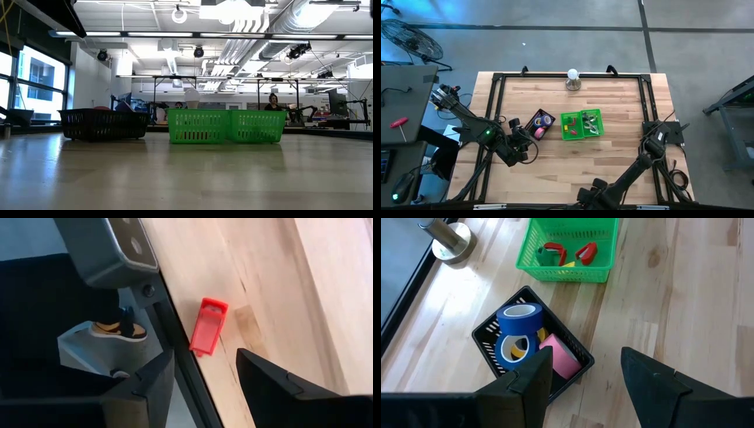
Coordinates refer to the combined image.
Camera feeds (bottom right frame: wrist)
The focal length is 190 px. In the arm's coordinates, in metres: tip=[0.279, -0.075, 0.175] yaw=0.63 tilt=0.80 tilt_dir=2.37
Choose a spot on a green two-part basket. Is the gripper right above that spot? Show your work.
Green two-part basket: pixel (567, 247)
Spot straight below the gripper: (597, 389)
Error right in the picture ~ -0.040 m
Error up in the picture ~ 0.258 m
Picture right, in the arm's axes = (cos(yaw), sin(yaw)) = (cos(0.63), sin(0.63)) = (0.808, 0.589)
Picture up, in the arm's axes = (-sin(yaw), cos(yaw)) = (-0.589, 0.808)
Move = error right * picture right + error up * picture up = -0.040 * (0.808, 0.589) + 0.258 * (-0.589, 0.808) = (-0.184, 0.185) m
New position = tip + move = (0.279, -0.075) + (-0.184, 0.185) = (0.095, 0.110) m
Length of the move = sqrt((-0.184)**2 + 0.185**2) = 0.261 m
Lined up (within 0.02 m)? 0.261 >= 0.02, so no
